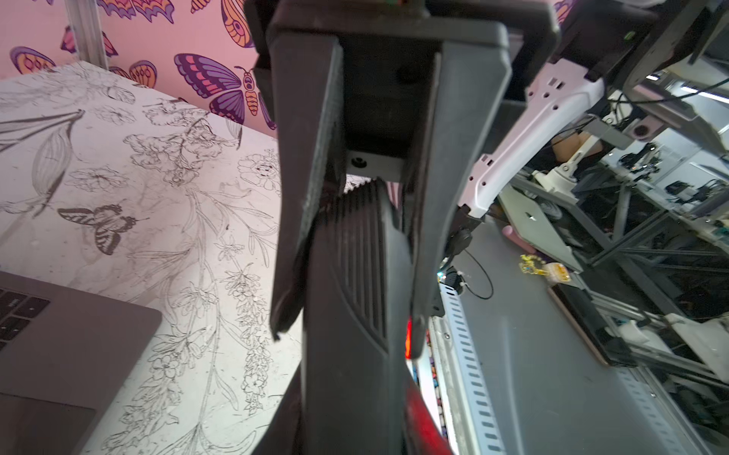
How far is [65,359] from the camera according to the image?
0.721 feet

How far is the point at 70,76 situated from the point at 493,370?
0.89 meters

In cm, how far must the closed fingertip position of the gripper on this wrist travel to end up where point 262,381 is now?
22.6

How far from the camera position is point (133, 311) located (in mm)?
262

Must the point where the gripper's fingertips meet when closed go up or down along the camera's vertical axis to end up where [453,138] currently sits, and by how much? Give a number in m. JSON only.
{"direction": "up", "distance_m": 0.072}

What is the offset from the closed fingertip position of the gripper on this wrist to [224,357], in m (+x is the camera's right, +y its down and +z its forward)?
(-0.137, 0.084, 0.177)

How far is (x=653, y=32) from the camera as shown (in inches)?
9.93

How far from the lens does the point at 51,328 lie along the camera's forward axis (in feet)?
0.75

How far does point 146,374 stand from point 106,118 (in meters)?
0.44

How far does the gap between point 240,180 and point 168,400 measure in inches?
12.89

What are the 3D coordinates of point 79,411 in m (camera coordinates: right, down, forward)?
(-0.218, 0.142, 0.204)

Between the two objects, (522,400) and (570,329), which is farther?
(570,329)

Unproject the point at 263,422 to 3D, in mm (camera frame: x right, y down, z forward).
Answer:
(-86, 181, 248)

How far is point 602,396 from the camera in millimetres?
431

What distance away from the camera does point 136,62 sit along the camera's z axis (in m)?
0.58

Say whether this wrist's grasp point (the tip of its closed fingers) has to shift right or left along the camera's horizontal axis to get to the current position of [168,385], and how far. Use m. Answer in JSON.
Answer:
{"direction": "left", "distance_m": 0.173}

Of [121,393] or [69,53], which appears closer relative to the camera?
[121,393]

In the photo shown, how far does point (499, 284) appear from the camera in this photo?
1.767 feet

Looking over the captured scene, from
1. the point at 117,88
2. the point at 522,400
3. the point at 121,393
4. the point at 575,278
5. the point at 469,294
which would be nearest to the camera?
the point at 121,393

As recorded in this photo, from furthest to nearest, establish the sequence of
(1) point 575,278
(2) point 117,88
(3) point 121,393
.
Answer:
(1) point 575,278 → (2) point 117,88 → (3) point 121,393

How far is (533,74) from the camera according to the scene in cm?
8.6

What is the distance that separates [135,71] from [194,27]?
0.20 meters

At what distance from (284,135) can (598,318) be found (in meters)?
0.74

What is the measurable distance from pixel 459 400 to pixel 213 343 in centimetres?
31.4

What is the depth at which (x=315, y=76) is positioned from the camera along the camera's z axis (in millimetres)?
73

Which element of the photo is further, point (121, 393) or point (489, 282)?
point (489, 282)

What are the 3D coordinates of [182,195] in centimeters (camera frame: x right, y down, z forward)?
(-26.4, -3.9, 39.6)
